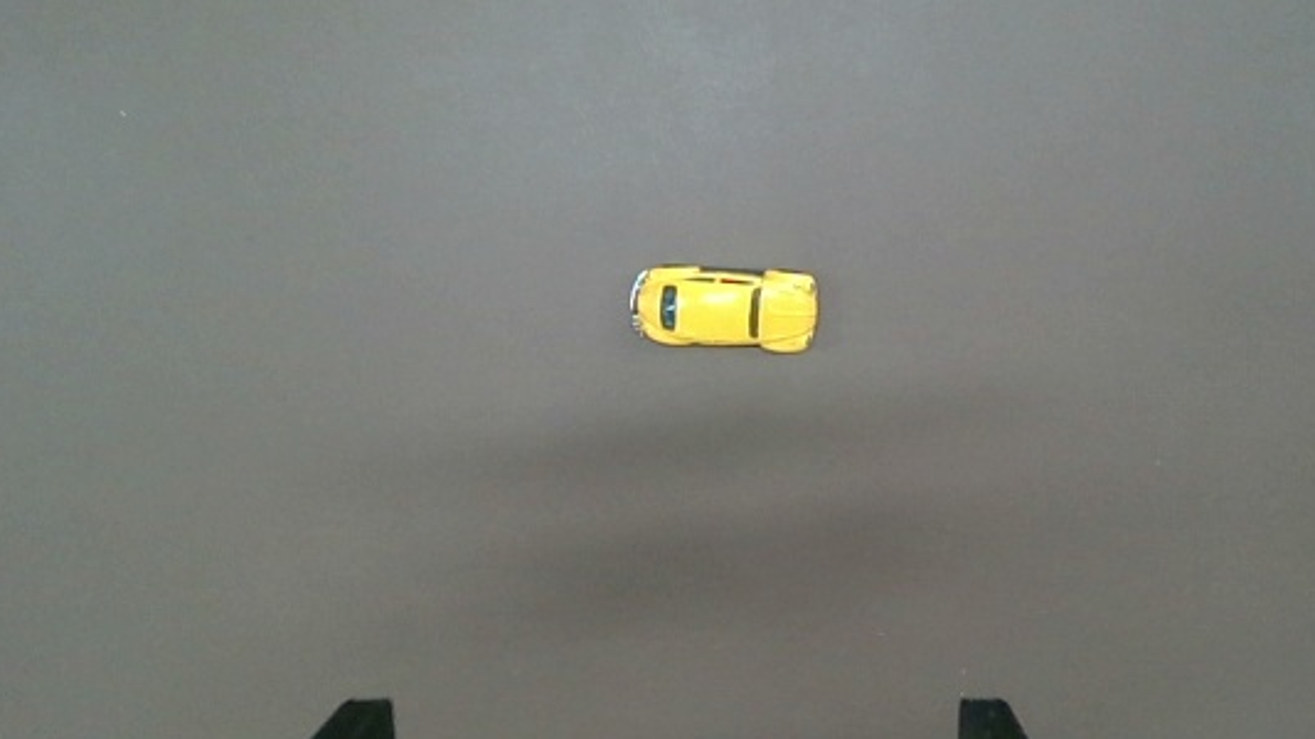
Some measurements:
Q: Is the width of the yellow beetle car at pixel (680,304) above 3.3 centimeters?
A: Yes.
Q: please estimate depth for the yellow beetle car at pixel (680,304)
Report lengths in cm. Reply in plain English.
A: The depth is 55.1 centimeters.
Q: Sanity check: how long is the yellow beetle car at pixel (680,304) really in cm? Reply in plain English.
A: Somewhere around 10.9 centimeters.
